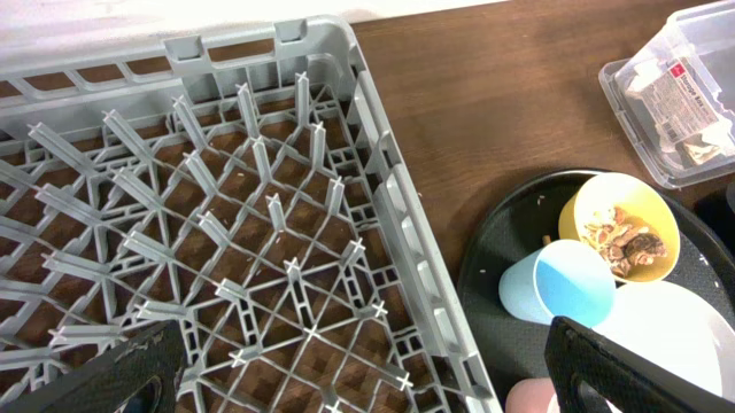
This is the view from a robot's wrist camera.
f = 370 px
Could the gripper sweep through the whole right half of the photo and hit the part of the small yellow bowl at x=613, y=189?
Options: yes | no
yes
Suppose the image is cut in two down the middle and only the right piece is saved. Is the pink cup at x=532, y=396 in the saved piece?
Options: no | yes
yes
